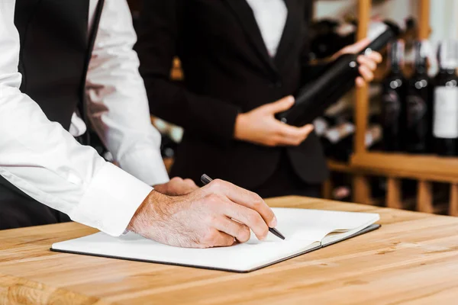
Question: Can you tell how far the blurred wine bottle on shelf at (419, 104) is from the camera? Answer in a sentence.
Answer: The depth of the blurred wine bottle on shelf at (419, 104) is 8.2 feet.

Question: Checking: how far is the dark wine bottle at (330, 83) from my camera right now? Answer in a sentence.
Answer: In this image, the depth of the dark wine bottle at (330, 83) is roughly 6.7 feet.

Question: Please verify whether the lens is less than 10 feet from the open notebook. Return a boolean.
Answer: True

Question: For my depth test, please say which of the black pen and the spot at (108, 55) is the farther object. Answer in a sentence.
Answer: Out of the black pen and the spot at (108, 55), the one further from the camera is the spot at (108, 55).

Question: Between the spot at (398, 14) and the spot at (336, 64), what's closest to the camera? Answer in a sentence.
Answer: Between the spot at (398, 14) and the spot at (336, 64), the one that comes first in depth is the spot at (336, 64).

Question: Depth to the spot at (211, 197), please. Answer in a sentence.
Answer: The spot at (211, 197) lies at roughly 4.3 feet from the camera.

